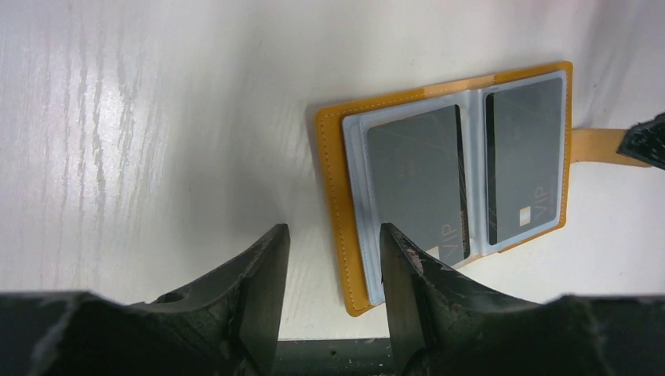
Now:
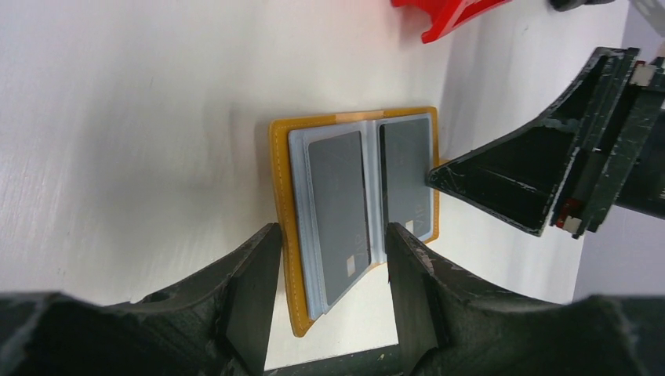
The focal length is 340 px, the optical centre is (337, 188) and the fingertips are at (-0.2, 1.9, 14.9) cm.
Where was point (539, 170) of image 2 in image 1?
out of view
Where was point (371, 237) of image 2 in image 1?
[471, 227]
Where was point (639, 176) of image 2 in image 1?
out of view
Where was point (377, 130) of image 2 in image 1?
[483, 101]
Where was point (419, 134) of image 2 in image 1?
[545, 99]
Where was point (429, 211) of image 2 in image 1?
[555, 195]
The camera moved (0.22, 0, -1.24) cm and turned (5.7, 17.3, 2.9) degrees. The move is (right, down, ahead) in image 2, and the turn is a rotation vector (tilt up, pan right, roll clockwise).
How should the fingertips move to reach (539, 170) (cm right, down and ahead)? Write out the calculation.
Match in image 1: out of view, so can't triangulate
Estimated depth ≈ 19.4 cm
Right of the camera = (x - centre x) × depth / focal length = (539 - 337) × 19.4 / 340 = 11.5 cm
Down from the camera = (y - centre y) × depth / focal length = (170 - 188) × 19.4 / 340 = -1.0 cm
From the fingertips = (right, down, depth) - fingertips = (11.5, -1.0, 19.4) - (-0.2, 1.9, 14.9) = (11.7, -2.9, 4.5) cm
Is that point where the fingertips would close? no
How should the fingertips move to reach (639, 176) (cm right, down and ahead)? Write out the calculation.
Match in image 1: out of view, so can't triangulate
Estimated depth ≈ 17.5 cm
Right of the camera ≈ 15.7 cm
Down from the camera ≈ -0.6 cm
From the fingertips = (right, down, depth) - fingertips = (15.7, -0.6, 17.5) - (-0.2, 1.9, 14.9) = (15.9, -2.5, 2.6) cm
Is that point where the fingertips would close? no
